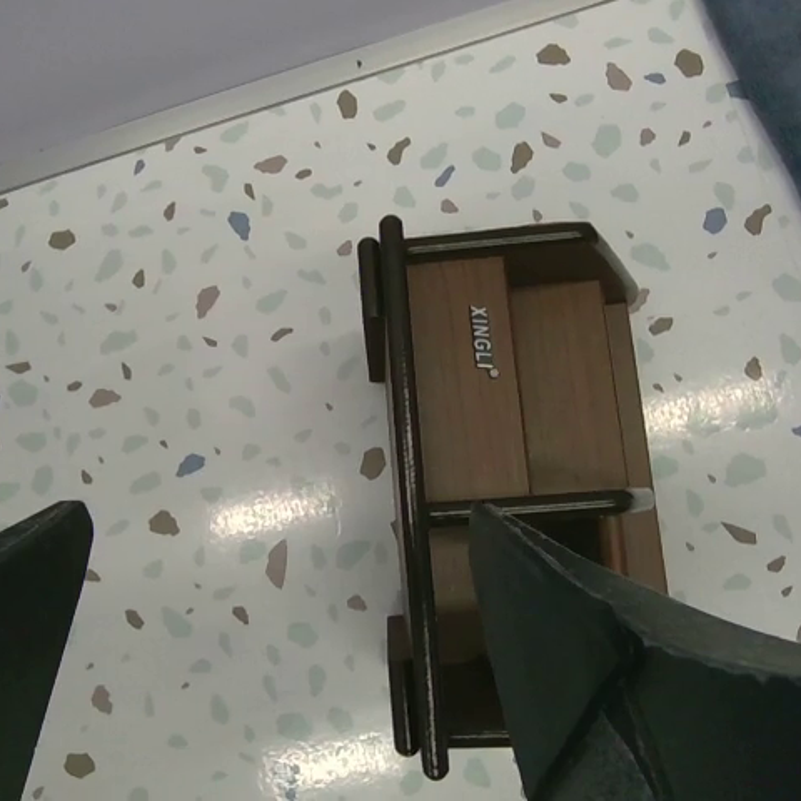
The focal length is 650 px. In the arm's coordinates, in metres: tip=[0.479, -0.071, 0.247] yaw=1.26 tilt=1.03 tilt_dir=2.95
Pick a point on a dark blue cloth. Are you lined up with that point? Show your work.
Dark blue cloth: pixel (778, 42)
Where the gripper would land if lowered straight down: (372, 520)
Gap right in the picture ≈ 0.234 m
Gap up in the picture ≈ 0.264 m
Picture right, in the arm's axes = (cos(yaw), sin(yaw)) = (cos(1.26), sin(1.26)) = (0.306, 0.952)
Picture up, in the arm's axes = (-sin(yaw), cos(yaw)) = (-0.952, 0.306)
Move = gap right × picture right + gap up × picture up = 0.234 × (0.306, 0.952) + 0.264 × (-0.952, 0.306) = (-0.180, 0.304) m
Target = tip + move = (0.479, -0.071) + (-0.180, 0.304) = (0.299, 0.233) m
Length of the move = √((-0.180)² + 0.304²) = 0.353 m
Lined up (within 0.02 m)? 0.353 ≥ 0.02, so no
